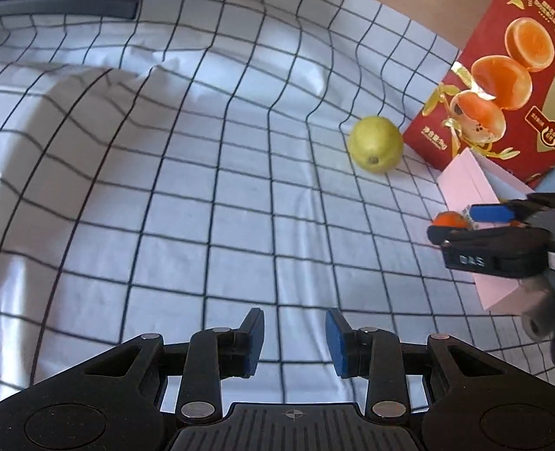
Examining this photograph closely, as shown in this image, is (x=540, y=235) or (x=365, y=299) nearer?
(x=540, y=235)

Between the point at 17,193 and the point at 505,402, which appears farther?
the point at 17,193

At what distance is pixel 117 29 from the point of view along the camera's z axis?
0.284 m

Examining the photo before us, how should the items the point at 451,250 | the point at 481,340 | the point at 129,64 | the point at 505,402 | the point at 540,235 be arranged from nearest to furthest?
the point at 505,402 → the point at 540,235 → the point at 451,250 → the point at 481,340 → the point at 129,64

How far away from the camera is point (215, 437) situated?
5.1cm

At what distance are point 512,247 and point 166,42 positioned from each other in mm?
366

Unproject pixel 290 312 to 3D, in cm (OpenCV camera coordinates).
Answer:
(0.8, 5.6, 20.5)

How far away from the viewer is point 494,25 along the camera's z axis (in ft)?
0.896

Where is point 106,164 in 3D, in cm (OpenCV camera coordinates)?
(-13.3, -4.8, 22.5)

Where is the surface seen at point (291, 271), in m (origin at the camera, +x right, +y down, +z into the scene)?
(0.010, 0.032, 0.226)

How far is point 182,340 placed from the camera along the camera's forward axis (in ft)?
0.555

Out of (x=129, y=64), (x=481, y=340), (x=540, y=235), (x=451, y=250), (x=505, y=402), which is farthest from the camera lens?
(x=129, y=64)

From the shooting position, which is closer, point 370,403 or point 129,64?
point 370,403

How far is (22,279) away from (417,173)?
0.424m

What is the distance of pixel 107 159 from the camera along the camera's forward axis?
22.8cm

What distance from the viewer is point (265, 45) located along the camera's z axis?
319 mm

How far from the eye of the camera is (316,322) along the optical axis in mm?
207

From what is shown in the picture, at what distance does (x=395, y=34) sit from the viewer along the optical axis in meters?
0.356

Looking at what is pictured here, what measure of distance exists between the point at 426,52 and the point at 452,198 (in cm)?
21.0

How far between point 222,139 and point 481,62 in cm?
33.2

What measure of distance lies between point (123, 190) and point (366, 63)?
0.346m

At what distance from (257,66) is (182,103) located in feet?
0.295

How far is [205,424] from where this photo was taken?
2.25 inches
